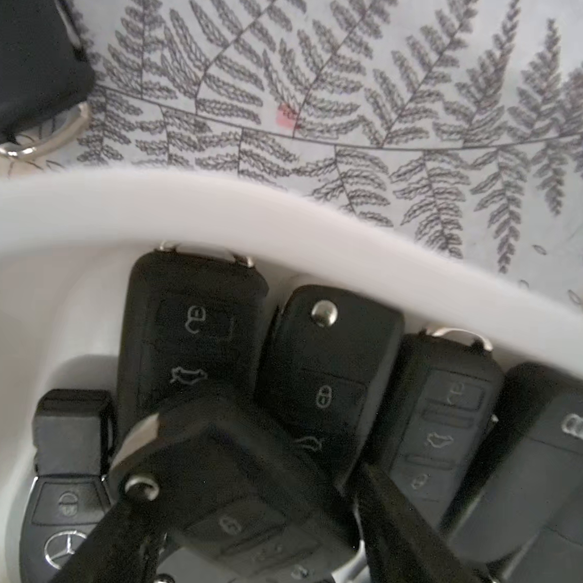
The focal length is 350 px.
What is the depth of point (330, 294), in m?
0.08
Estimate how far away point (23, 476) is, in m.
0.10
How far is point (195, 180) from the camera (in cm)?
9.1
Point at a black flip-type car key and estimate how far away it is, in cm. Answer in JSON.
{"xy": [193, 320], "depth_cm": 7.9}
